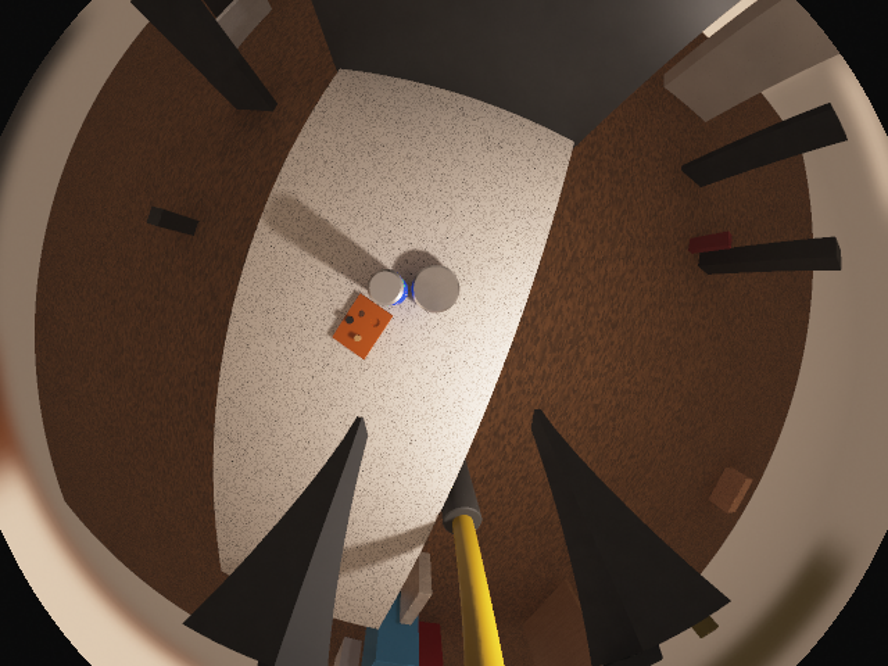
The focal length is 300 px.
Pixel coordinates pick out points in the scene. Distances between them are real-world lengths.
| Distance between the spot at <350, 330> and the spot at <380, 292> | 16 centimetres |
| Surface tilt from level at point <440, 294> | 0° |
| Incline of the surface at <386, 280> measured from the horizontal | 0° |
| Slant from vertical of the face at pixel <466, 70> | 0° |
